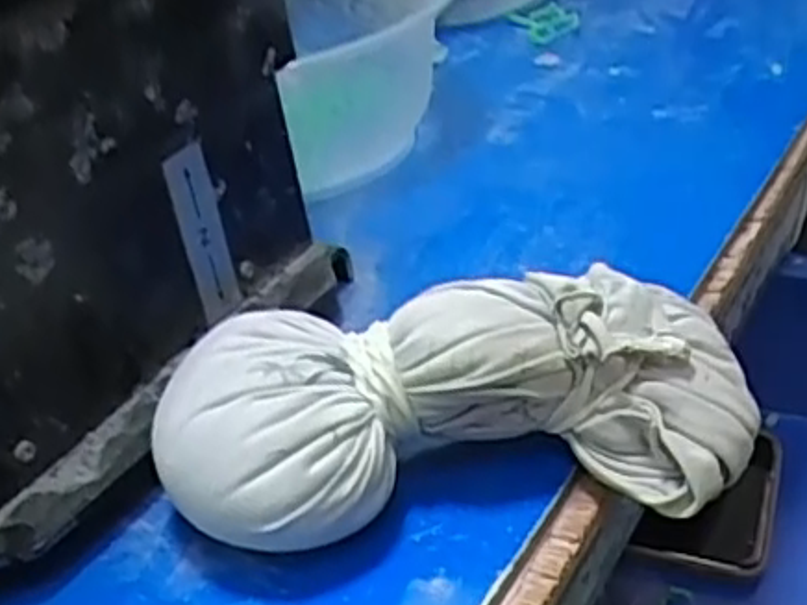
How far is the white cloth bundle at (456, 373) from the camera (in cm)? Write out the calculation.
Edge pixels: (151, 433), (748, 381)
Physical span ≈ 14.4 cm
Span in the image = sqrt((748 - 151)^2 + (433 - 381)^2) = 599 px
Focal length ≈ 1040 px
Distance = focal length * physical span / span in the image = 1040 * 14.4 / 599 = 25.0 cm
